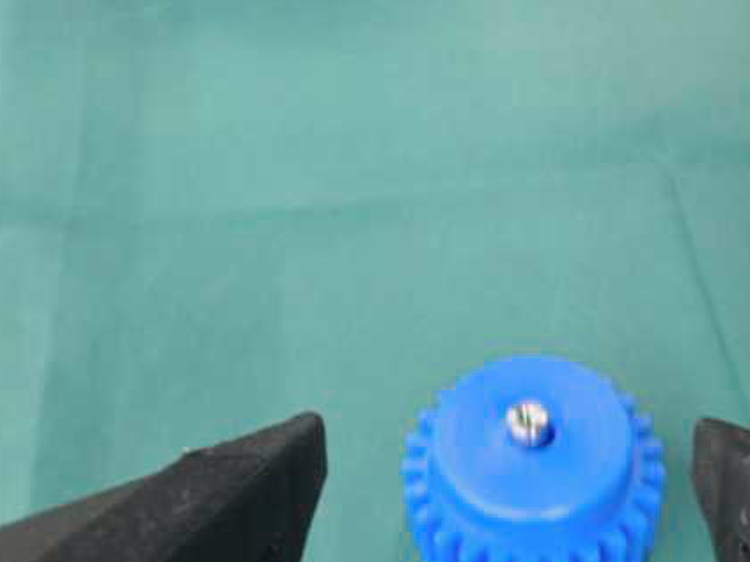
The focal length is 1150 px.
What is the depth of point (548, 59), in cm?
51.1
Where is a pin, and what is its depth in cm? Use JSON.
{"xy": [532, 424], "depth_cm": 33.1}
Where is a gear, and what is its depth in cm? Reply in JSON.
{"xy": [532, 484], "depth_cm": 32.5}
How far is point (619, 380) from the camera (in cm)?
40.2
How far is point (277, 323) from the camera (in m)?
0.422
